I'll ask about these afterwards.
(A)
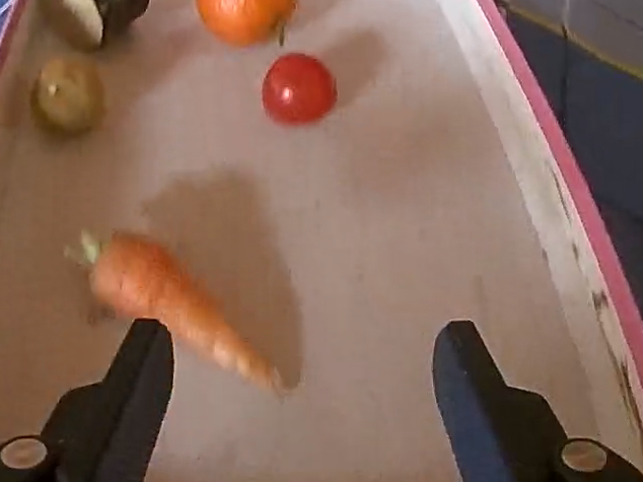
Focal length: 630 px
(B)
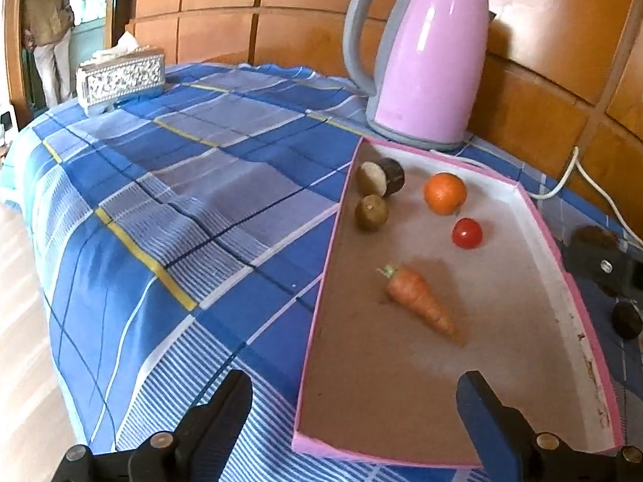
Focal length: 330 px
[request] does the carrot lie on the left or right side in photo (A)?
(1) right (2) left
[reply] (2)
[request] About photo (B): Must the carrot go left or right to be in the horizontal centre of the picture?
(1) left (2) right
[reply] (1)
